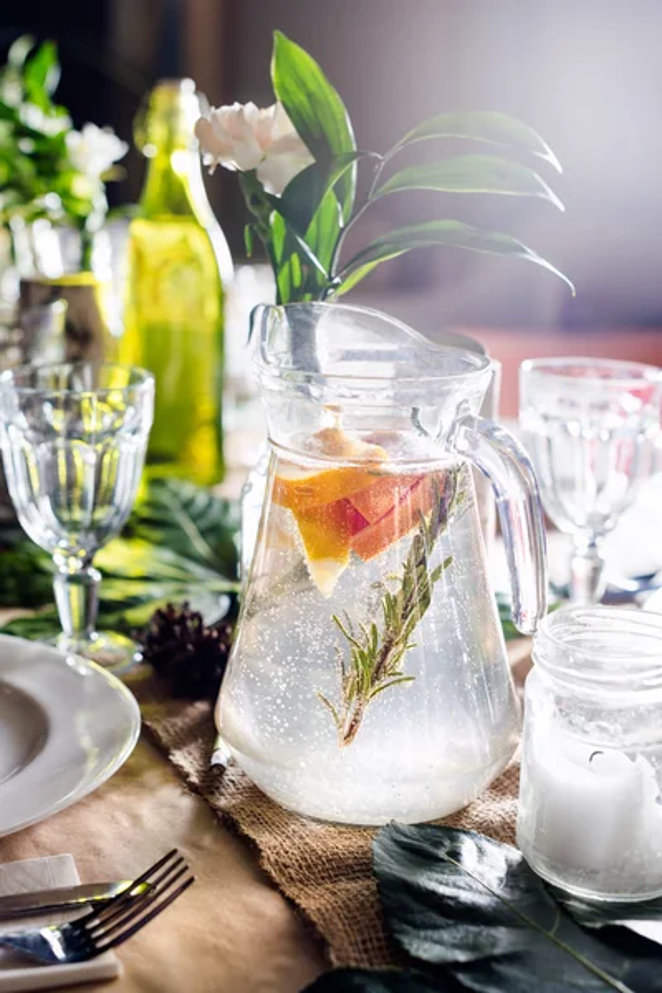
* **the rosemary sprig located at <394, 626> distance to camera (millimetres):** 799
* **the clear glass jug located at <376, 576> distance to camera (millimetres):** 797
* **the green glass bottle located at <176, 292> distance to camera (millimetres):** 1457
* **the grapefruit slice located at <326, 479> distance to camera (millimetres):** 800
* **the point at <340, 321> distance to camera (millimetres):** 869
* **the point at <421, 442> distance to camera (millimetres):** 803
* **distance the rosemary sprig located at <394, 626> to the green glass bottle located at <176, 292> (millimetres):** 707
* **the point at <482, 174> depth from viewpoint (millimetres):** 879
